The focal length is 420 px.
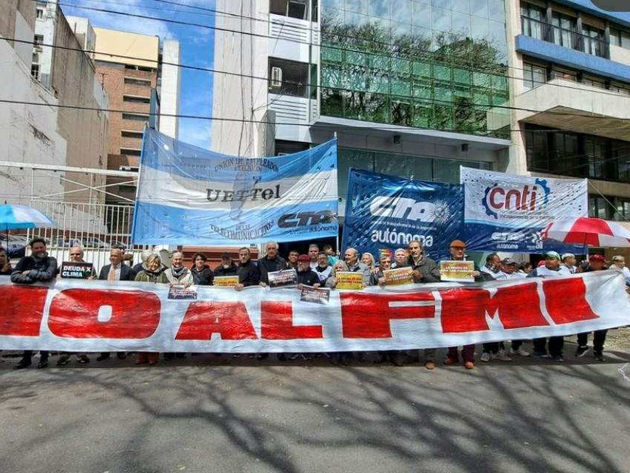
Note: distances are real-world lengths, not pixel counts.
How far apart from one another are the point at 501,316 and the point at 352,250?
2423 millimetres

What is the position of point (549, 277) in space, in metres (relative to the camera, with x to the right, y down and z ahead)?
(3.68, 0.65, 7.05)

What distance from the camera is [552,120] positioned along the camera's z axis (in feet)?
60.7

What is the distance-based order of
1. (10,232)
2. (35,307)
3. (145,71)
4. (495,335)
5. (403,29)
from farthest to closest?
(145,71) > (10,232) > (403,29) > (495,335) > (35,307)

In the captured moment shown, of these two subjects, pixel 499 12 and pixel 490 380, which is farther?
pixel 499 12

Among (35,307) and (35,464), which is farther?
(35,307)

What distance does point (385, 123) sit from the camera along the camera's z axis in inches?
615

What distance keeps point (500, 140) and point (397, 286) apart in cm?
1363

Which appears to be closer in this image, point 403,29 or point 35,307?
point 35,307

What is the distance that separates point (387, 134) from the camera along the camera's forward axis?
16.0 m

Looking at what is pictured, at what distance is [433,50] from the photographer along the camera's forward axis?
1672 centimetres

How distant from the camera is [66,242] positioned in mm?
10944

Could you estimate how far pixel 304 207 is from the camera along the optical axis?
7884 mm

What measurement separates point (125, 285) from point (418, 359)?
4.47 metres

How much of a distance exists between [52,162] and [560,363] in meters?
37.2

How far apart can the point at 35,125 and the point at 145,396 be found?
32.9m

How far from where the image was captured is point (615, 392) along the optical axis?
5331 mm

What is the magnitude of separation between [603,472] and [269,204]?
5935mm

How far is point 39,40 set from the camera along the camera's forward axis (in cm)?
3273

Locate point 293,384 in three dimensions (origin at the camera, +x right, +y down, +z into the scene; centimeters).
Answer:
(-27, 178, 506)

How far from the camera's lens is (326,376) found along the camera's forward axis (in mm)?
5440

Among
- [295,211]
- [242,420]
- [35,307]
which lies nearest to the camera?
[242,420]

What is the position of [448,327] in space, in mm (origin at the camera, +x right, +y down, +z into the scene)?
(1921, 1328, 6329)
